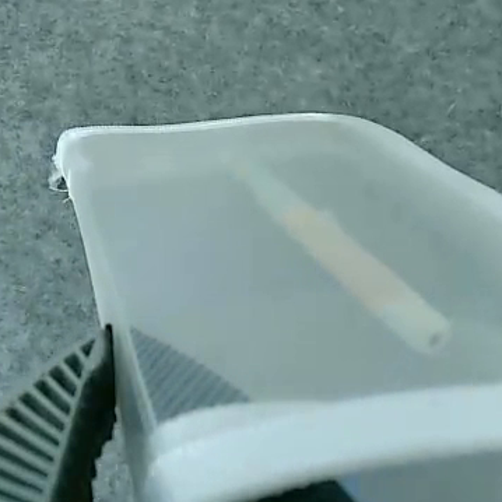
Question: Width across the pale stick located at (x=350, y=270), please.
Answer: Around 0.5 inches.

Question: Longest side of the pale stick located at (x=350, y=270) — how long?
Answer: Around 3.1 inches.

